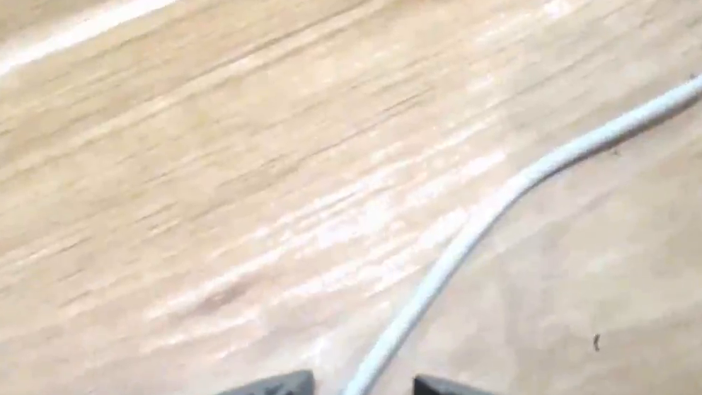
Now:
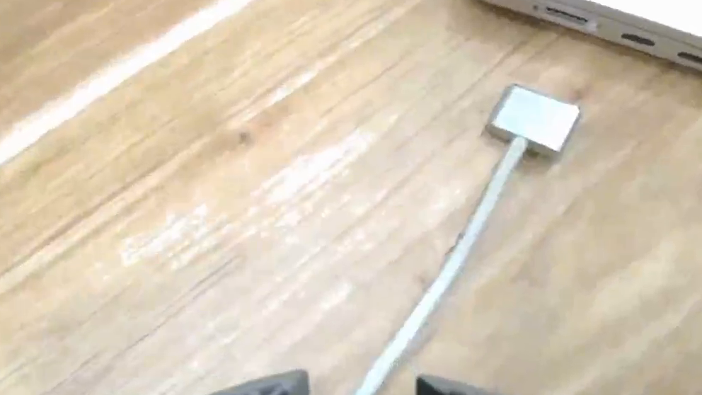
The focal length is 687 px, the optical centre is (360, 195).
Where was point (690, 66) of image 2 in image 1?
out of view
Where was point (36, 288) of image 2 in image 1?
[236, 89]
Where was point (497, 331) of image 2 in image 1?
[677, 202]
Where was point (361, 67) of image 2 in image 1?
out of view
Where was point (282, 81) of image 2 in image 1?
out of view
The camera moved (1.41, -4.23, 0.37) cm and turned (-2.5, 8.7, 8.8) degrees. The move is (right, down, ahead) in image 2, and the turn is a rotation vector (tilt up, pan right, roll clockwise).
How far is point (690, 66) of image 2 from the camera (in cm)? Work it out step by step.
Match in image 1: out of view, so can't triangulate
Depth ≈ 17.5 cm
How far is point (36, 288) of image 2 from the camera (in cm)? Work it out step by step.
Match in image 1: (236, 89)
Lens distortion: too large to triangulate
Depth ≈ 13.8 cm
